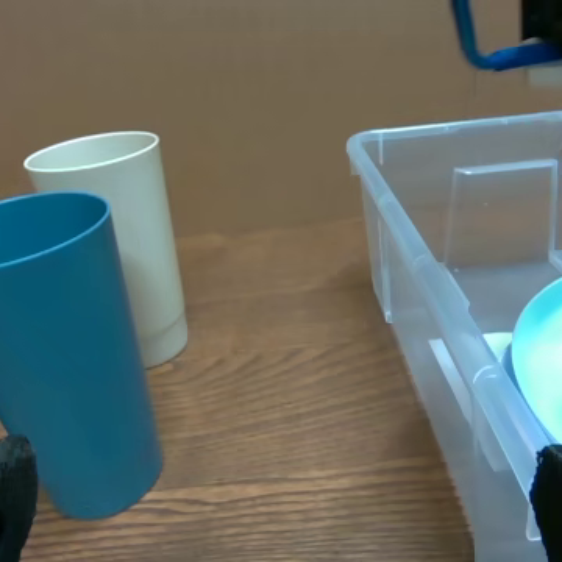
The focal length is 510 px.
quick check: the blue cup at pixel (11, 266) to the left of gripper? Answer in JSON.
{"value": true}
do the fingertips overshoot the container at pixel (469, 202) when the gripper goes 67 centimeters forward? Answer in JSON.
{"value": true}
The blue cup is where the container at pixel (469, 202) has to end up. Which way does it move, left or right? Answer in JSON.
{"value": "left"}
